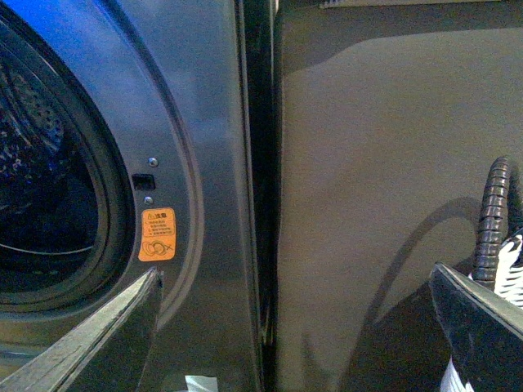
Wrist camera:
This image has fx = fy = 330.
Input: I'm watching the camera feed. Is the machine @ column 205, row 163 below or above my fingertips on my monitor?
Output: In the image, the machine @ column 205, row 163 is above the fingertips.
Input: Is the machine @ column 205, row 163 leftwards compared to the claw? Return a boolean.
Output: true
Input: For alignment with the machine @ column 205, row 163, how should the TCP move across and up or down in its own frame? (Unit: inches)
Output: It's 2.1 in left and 1.5 in down in the gripper's frame.
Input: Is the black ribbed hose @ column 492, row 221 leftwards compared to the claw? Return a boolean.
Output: false
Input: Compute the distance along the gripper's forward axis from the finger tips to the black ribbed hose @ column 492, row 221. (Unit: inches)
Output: The black ribbed hose @ column 492, row 221: 2.6 in.
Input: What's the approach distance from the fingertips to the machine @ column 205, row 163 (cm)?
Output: Around 16.7 cm forward.
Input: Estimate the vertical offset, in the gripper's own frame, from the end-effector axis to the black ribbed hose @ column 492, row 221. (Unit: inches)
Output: Shift 1.0 in down.
